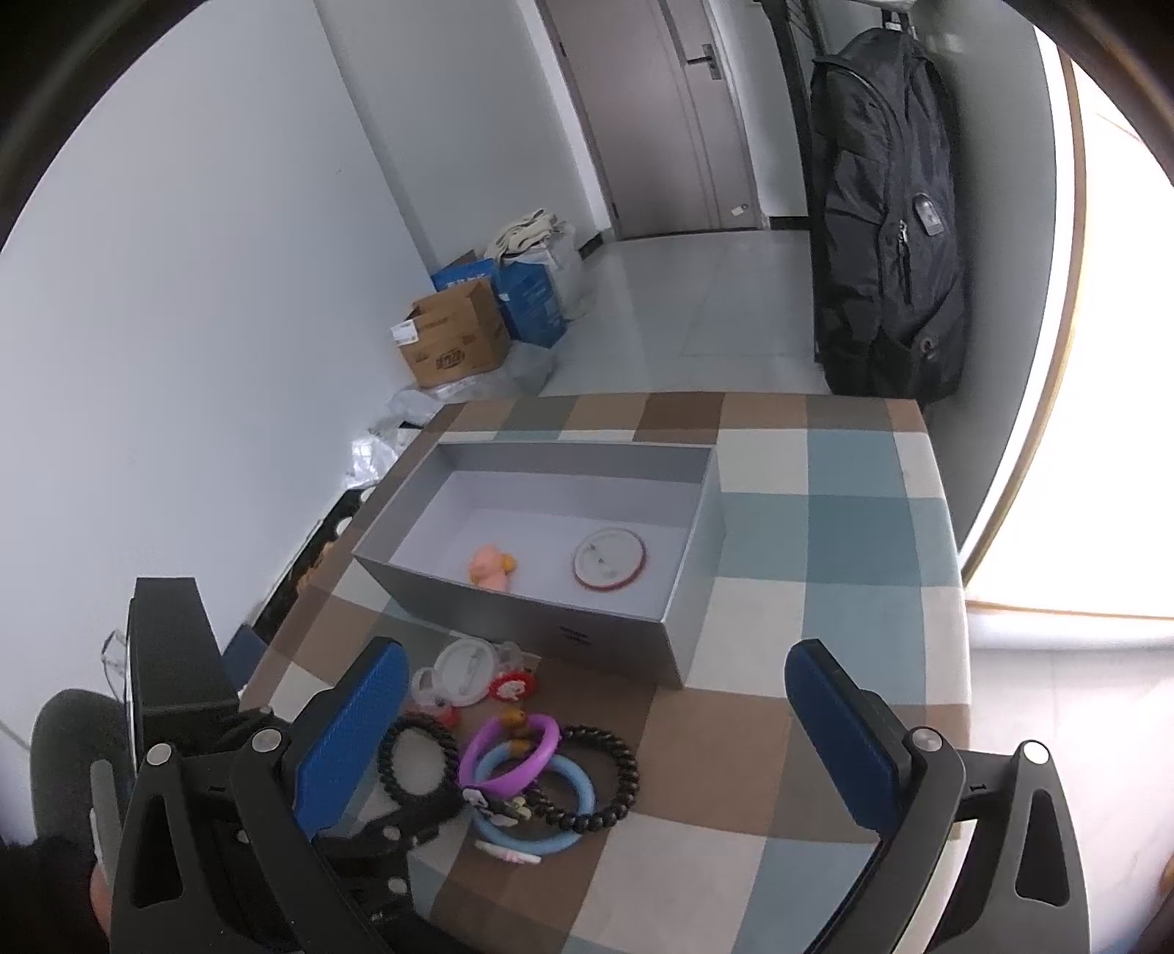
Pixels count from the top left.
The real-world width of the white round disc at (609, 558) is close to 1.6 inches.
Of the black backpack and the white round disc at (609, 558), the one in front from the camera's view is the white round disc.
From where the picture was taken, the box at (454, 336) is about 43.1 inches away.
